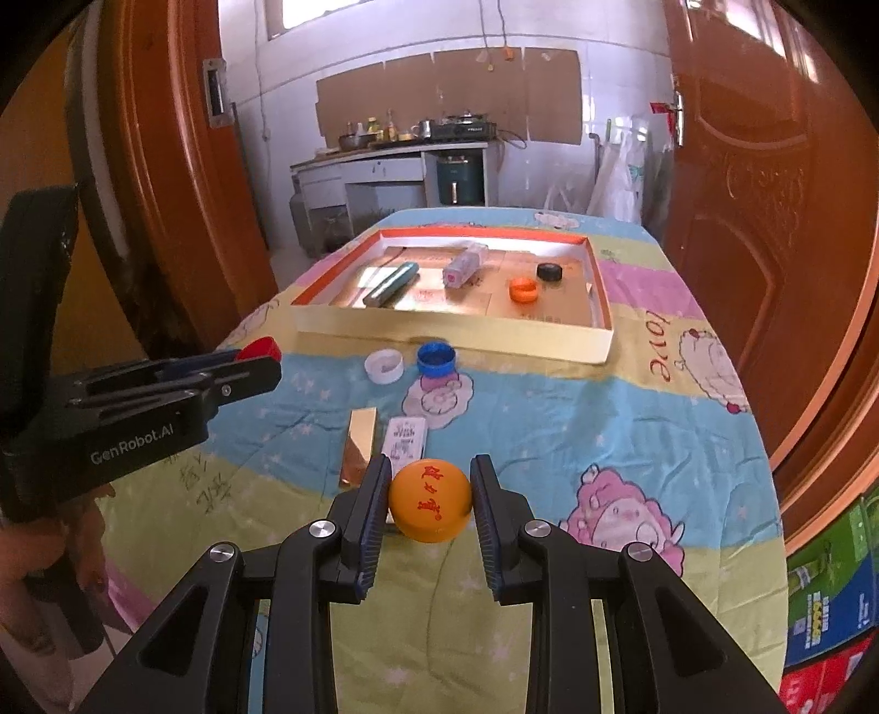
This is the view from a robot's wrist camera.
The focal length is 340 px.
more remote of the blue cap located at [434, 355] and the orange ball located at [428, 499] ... blue cap
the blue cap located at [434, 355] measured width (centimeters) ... 3.0
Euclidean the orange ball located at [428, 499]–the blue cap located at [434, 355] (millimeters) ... 174
